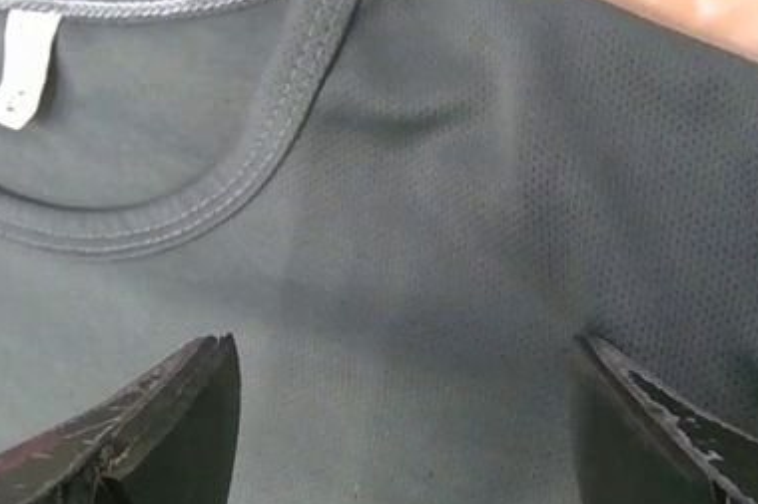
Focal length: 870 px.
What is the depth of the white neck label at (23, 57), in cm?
22.3
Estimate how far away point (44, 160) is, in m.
0.212
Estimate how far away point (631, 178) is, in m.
0.142
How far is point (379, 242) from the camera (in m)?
0.162
